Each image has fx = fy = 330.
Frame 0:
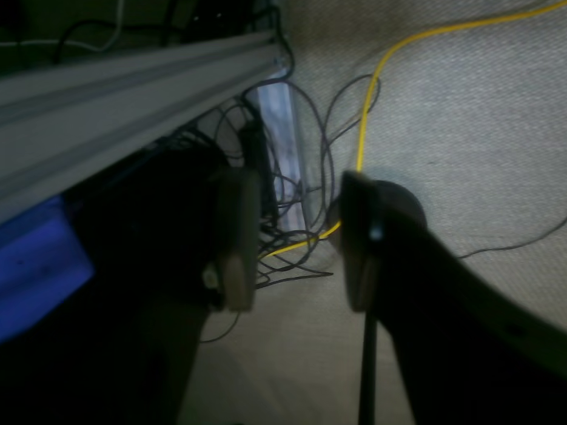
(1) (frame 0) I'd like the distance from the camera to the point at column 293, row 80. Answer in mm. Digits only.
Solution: 580
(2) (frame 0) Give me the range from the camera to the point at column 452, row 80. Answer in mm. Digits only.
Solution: 519
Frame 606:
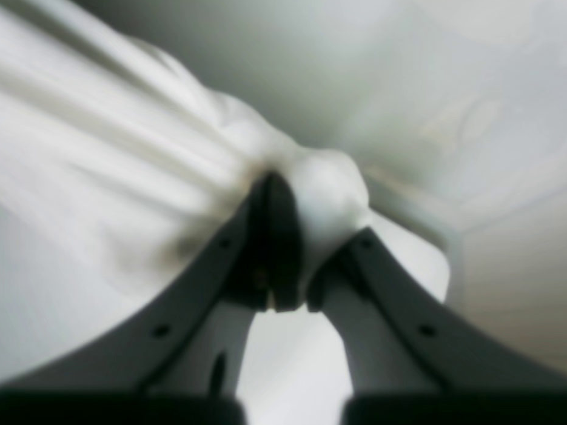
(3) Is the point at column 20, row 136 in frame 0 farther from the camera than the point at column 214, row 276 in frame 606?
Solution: Yes.
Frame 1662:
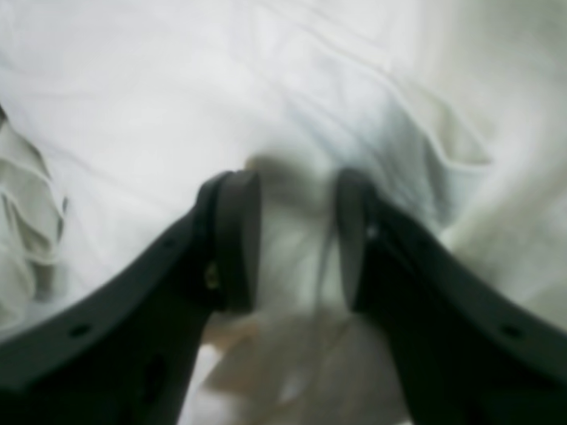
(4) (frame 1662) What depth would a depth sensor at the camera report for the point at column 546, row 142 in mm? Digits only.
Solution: 97
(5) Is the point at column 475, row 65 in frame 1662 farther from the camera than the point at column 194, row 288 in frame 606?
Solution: Yes.
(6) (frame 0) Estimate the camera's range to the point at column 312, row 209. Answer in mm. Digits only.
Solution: 710
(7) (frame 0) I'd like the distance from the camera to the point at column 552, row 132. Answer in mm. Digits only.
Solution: 519
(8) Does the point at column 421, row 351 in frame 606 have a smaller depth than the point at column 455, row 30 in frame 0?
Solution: Yes.
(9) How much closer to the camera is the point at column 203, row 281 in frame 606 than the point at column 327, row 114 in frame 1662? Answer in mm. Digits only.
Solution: 35
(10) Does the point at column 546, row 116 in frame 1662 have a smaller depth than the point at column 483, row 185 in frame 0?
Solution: Yes.
